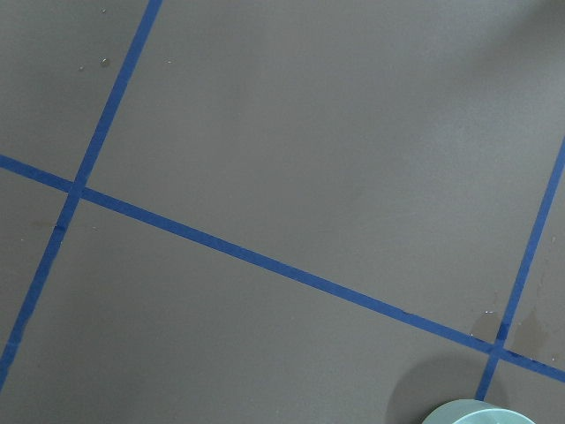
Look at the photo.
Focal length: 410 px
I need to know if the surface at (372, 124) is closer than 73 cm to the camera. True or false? True.
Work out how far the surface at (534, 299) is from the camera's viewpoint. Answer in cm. Approximately 38.7 cm.
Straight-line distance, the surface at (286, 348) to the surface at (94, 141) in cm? Approximately 24.3 cm.
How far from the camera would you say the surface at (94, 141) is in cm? Approximately 34.6 cm.
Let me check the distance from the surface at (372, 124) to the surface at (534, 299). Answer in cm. Approximately 22.7 cm.
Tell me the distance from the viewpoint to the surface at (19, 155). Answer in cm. Approximately 34.0 cm.
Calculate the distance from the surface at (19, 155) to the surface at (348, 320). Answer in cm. Approximately 31.4 cm.
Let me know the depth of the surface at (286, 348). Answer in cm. Approximately 36.2 cm.
